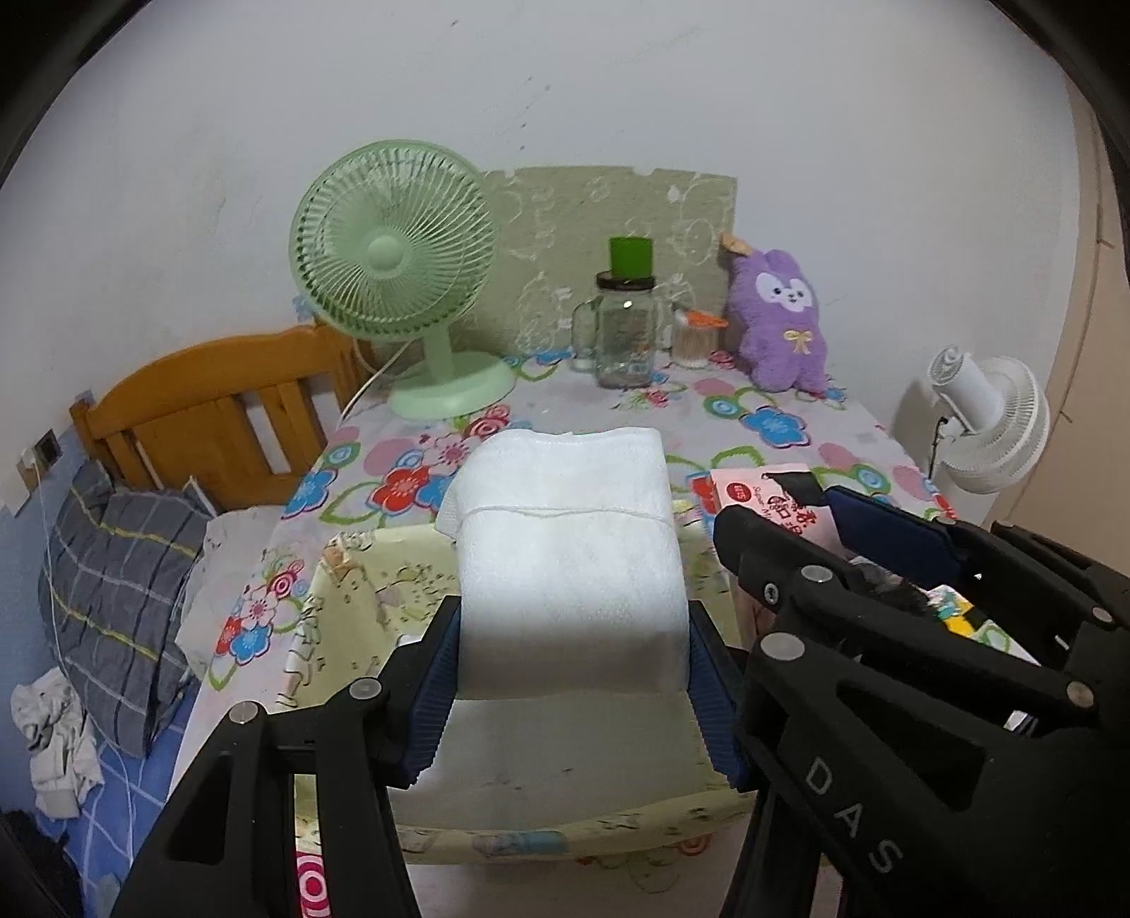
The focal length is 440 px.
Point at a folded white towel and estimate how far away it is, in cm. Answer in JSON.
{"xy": [565, 551], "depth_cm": 11.4}
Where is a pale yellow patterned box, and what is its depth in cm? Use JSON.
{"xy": [352, 587], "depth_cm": 20.9}
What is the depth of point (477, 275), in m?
0.386
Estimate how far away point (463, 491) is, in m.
0.132
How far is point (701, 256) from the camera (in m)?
0.549
